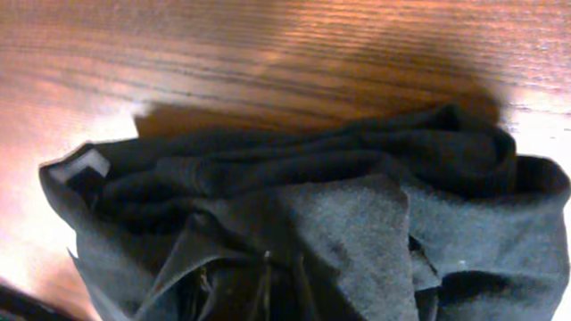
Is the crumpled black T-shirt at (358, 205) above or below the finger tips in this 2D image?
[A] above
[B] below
[A]
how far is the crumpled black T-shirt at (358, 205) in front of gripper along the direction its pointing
0.3 inches
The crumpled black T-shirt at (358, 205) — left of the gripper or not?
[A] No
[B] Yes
[A]
